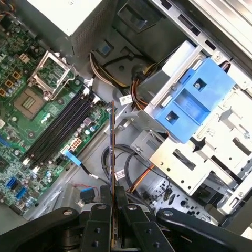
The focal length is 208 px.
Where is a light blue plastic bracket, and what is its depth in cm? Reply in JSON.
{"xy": [192, 100], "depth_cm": 21.3}
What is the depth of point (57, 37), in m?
0.248
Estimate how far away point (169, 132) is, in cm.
20.8
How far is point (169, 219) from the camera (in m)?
0.102
